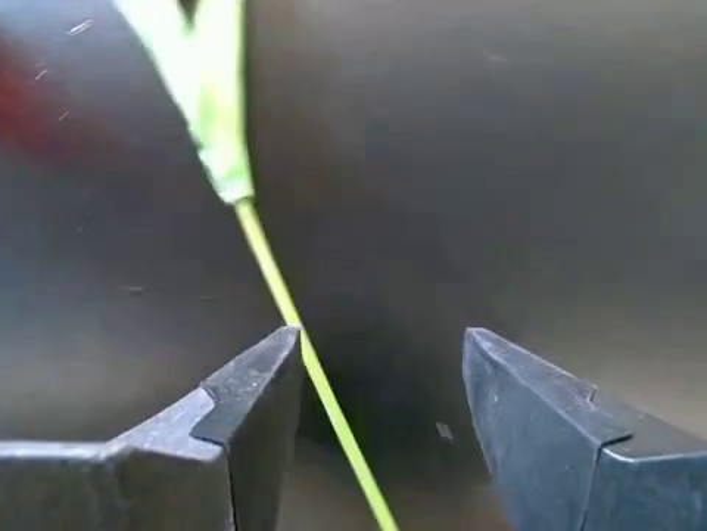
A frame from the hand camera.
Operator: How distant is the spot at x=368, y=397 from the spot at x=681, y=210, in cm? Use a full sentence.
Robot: Measured in 3D, the distance from the spot at x=681, y=210 to the spot at x=368, y=397 is 13.8 centimetres.
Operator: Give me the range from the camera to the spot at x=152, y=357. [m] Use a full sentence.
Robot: The camera sees the spot at x=152, y=357 at a depth of 0.164 metres.
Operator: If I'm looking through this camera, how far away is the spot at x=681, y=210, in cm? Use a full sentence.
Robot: In camera coordinates, the spot at x=681, y=210 has a depth of 18.3 centimetres.
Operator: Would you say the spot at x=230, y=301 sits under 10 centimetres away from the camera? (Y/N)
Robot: N
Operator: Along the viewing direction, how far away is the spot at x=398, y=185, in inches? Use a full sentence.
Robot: Relative to the camera, the spot at x=398, y=185 sits at a depth of 7.0 inches.
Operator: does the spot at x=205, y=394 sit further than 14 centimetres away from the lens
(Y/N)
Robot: N
